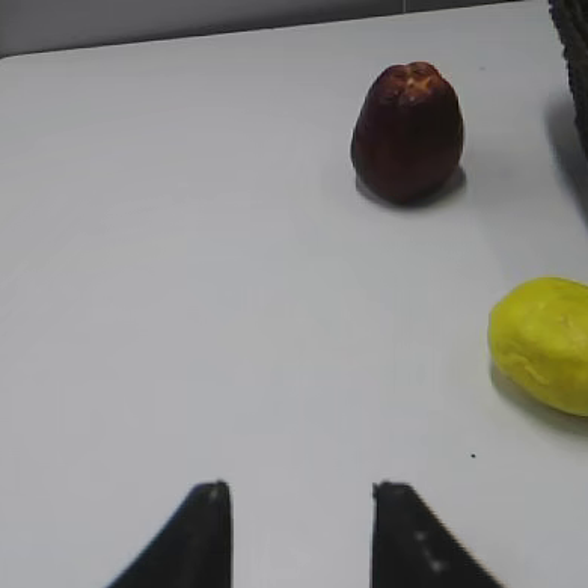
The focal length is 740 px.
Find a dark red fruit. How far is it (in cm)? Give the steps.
Position in the image: (407, 131)
Edges: (407, 64), (407, 205)
Apparent size = 205 - 64 = 141 px
True size: about 8.4 cm
Depth = focal length * true size / apparent size = 740 * 8.4 / 141 = 44.1 cm
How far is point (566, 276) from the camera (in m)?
0.42
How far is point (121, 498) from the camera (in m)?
0.36
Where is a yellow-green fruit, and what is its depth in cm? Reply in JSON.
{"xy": [573, 344], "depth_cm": 33.2}
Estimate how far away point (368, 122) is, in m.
0.45
